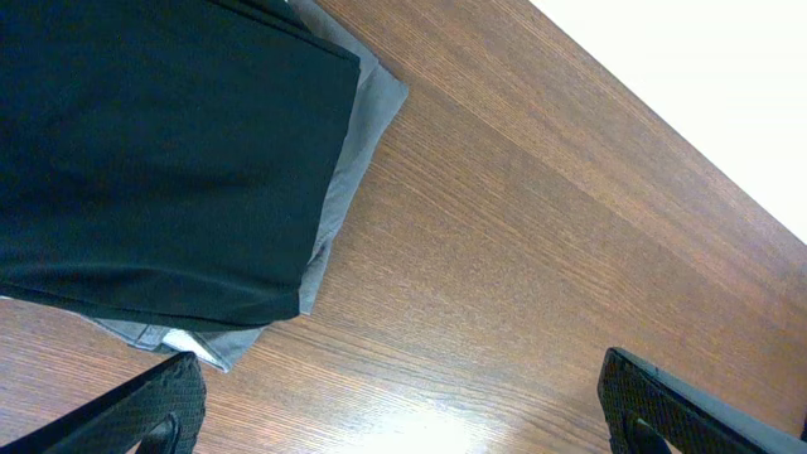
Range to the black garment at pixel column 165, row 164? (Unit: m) From the viewpoint of this photo, the black garment is 0.220 m away.
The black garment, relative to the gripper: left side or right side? Relative to the gripper, the black garment is on the left.
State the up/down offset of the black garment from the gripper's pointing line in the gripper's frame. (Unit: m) In the end effector frame, the vertical misalignment between the approach axis and the black garment is 0.006 m up.
